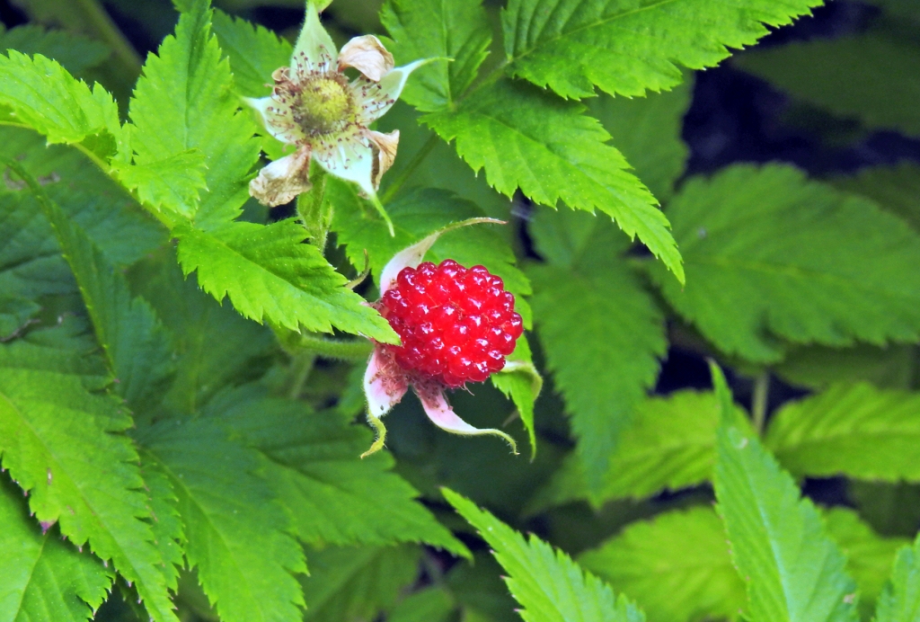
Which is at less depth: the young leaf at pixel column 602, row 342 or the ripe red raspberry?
ripe red raspberry
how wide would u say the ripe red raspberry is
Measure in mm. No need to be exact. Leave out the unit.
16
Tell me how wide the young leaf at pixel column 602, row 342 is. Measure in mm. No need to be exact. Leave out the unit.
19
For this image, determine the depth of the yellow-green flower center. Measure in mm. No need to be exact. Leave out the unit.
142
